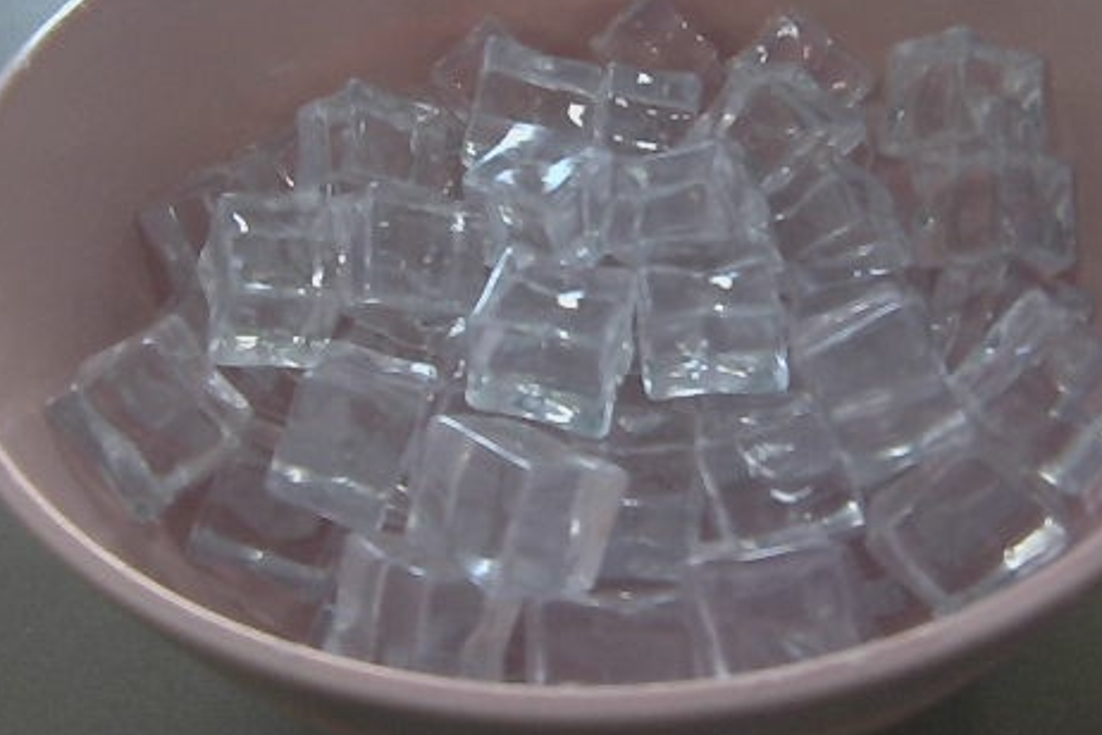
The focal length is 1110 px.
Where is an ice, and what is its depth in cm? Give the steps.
Position in the image: (552, 328)
Endpoints: (467, 329), (630, 356)
Span in the image = √((630 − 467)² + (356 − 329)²) = 165 px
Actual span ≈ 3.0 cm
Depth = focal length × actual span ÷ span in the image = 1110 × 3.0 ÷ 165 = 20.2 cm
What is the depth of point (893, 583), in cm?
16.6
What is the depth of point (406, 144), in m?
0.234
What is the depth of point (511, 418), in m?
0.183
